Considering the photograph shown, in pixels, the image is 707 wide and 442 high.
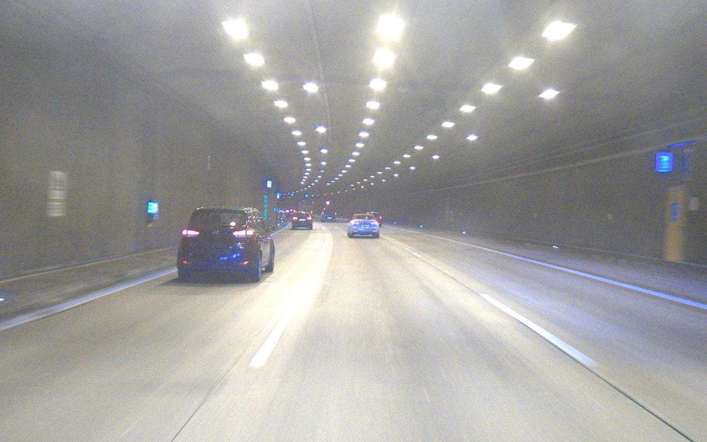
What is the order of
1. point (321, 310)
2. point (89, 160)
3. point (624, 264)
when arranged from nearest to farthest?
point (321, 310)
point (89, 160)
point (624, 264)

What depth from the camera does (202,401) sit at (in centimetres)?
582

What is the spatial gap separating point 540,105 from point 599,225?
7.28 metres

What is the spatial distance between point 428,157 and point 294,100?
2225cm

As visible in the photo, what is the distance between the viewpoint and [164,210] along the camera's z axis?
2360cm

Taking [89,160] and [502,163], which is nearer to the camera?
[89,160]

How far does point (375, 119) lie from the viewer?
2741 centimetres

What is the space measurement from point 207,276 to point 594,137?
1946 centimetres

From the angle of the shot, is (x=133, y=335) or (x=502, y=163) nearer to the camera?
(x=133, y=335)

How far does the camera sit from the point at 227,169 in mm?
35740

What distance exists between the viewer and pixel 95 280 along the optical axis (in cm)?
1486

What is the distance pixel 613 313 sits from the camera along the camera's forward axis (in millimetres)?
10905

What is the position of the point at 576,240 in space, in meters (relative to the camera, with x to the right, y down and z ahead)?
(9.75, 0.82, 30.56)

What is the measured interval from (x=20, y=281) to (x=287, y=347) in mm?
7565

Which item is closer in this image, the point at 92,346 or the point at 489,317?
the point at 92,346

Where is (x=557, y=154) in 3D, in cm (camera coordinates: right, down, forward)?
(984, -305, 3367)

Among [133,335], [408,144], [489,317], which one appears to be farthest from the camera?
[408,144]

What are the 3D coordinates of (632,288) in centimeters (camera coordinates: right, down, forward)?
(580, 133, 1453)

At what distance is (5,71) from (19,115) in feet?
2.93

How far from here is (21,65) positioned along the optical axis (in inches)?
514

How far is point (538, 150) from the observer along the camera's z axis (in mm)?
36171

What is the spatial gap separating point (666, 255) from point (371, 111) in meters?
11.3

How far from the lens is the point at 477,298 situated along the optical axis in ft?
42.0
